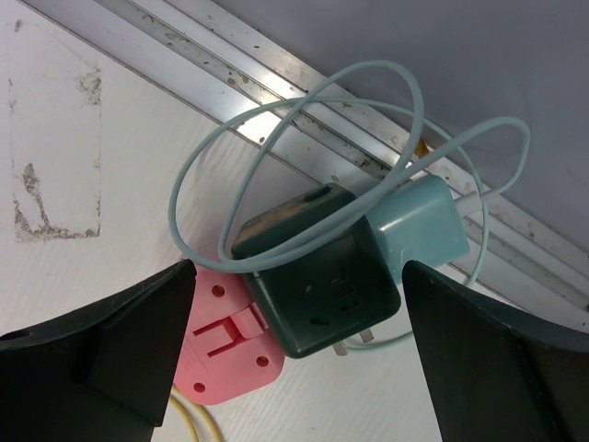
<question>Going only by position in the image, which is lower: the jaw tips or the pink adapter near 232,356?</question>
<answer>The pink adapter near 232,356</answer>
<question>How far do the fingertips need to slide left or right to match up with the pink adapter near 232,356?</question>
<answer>Left: 3.1 centimetres</answer>
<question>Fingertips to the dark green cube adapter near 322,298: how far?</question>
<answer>1.6 centimetres</answer>
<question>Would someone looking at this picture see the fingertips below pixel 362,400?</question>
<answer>No</answer>
